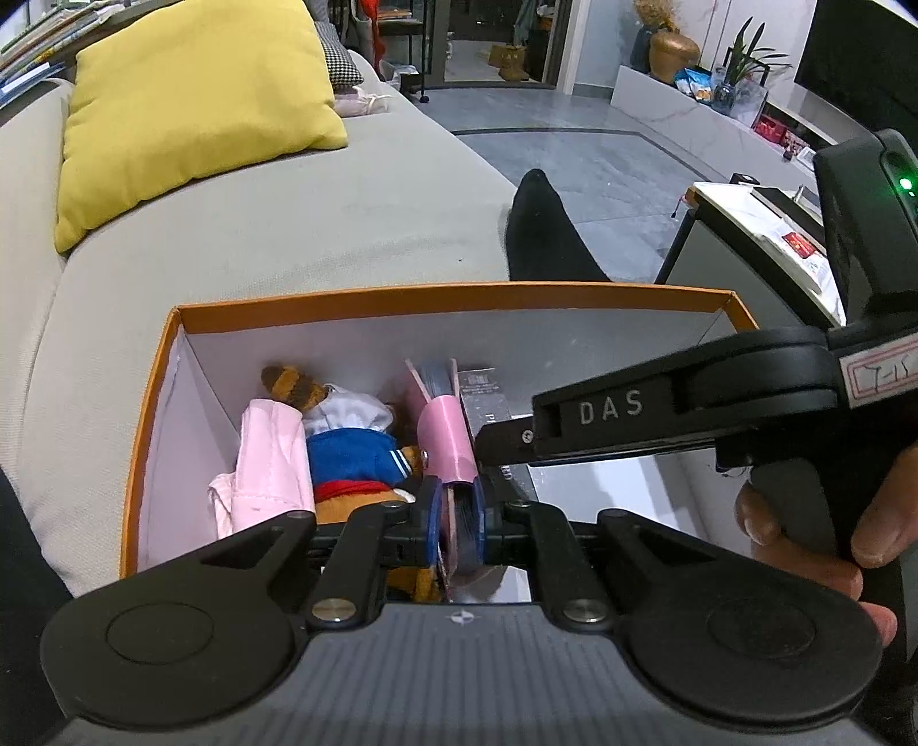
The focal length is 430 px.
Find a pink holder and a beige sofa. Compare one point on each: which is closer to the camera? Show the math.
Pink holder: at (448, 439), depth ~ 16.8 cm
Beige sofa: at (287, 241), depth ~ 36.4 cm
Comparison: 16.8 < 36.4
Answer: pink holder
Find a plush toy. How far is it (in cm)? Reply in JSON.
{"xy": [350, 454], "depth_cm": 18.8}
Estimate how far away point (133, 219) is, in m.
0.387
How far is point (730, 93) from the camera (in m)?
1.507
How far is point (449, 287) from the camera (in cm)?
17.9
